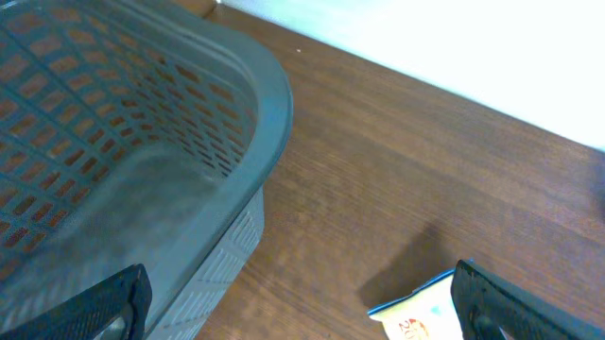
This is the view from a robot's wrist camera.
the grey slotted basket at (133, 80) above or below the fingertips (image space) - Above.
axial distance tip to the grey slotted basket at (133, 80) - 27.0 centimetres.
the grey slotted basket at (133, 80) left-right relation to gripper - Left.
